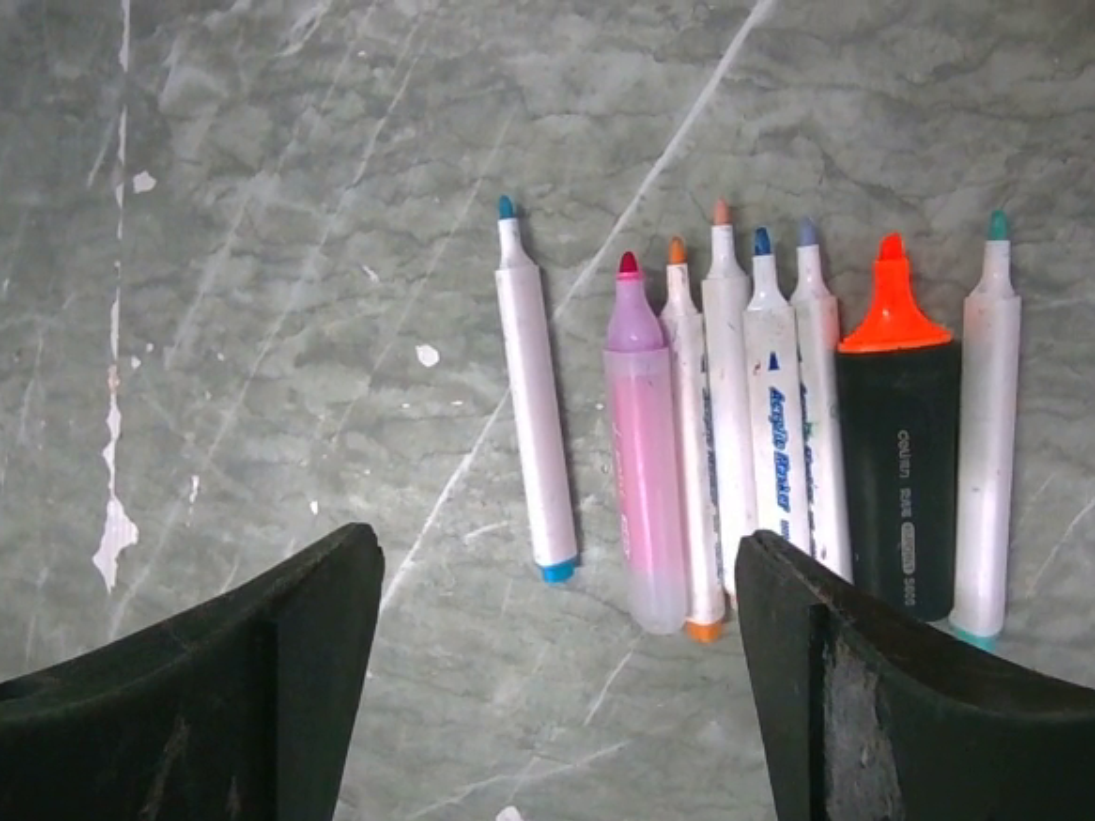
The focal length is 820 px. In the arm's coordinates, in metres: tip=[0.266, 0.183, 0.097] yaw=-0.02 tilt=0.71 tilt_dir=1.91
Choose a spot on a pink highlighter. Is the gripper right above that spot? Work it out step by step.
Pink highlighter: at (637, 348)
Going straight down, the gripper lands at: (647, 461)
Gap right in the picture ≈ -0.004 m
Gap up in the picture ≈ 0.030 m
Picture right, in the arm's axes = (cos(yaw), sin(yaw)) = (cos(-0.02), sin(-0.02)) = (1.000, -0.020)
Picture up, in the arm's axes = (-sin(yaw), cos(yaw)) = (0.020, 1.000)
Move = gap right × picture right + gap up × picture up = -0.004 × (1.000, -0.020) + 0.030 × (0.020, 1.000) = (-0.003, 0.030) m
Goal = tip + move = (0.266, 0.183) + (-0.003, 0.030) = (0.263, 0.213) m
Distance to move = √((-0.003)² + 0.030²) = 0.030 m
Lined up (within 0.02 m)? 0.030 ≥ 0.02, so no
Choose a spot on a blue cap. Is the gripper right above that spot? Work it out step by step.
Blue cap: at (555, 573)
Going straight down, the gripper lands at: (647, 461)
Gap right in the picture ≈ -0.029 m
Gap up in the picture ≈ -0.038 m
Picture right, in the arm's axes = (cos(yaw), sin(yaw)) = (cos(-0.02), sin(-0.02)) = (1.000, -0.020)
Picture up, in the arm's axes = (-sin(yaw), cos(yaw)) = (0.020, 1.000)
Move = gap right × picture right + gap up × picture up = -0.029 × (1.000, -0.020) + (-0.038) × (0.020, 1.000) = (-0.030, -0.037) m
Goal = tip + move = (0.266, 0.183) + (-0.030, -0.037) = (0.236, 0.146) m
Distance to move = √((-0.030)² + (-0.037)²) = 0.048 m
Lined up (within 0.02 m)? 0.048 ≥ 0.02, so no
